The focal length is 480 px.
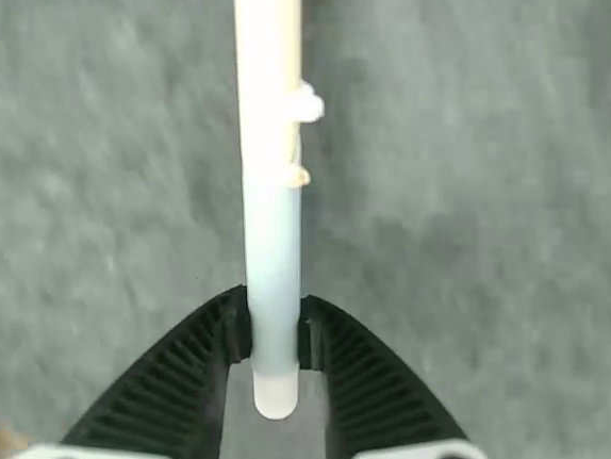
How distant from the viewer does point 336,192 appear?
0.125 meters

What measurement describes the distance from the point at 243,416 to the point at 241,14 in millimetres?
123

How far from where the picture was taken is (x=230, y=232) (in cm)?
13.0

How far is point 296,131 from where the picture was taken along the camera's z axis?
100 millimetres

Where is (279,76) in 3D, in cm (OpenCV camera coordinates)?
(-0.5, -3.0, 9.3)

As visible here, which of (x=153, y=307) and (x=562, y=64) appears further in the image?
(x=153, y=307)

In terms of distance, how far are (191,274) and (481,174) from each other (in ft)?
0.272

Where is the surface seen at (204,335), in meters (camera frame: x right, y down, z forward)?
(-0.023, 0.024, 0.108)

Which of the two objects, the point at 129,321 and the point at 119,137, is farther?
the point at 129,321

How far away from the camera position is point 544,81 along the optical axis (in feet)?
0.372

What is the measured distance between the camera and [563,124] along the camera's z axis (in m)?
0.118

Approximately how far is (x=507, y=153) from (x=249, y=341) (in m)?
0.080

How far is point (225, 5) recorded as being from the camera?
10.6 centimetres

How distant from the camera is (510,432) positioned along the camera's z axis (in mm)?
163

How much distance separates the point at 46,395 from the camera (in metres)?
0.155

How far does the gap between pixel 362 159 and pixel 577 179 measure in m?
0.056

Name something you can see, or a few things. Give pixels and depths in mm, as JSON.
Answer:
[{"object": "cream pen", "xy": [269, 176], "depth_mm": 102}]
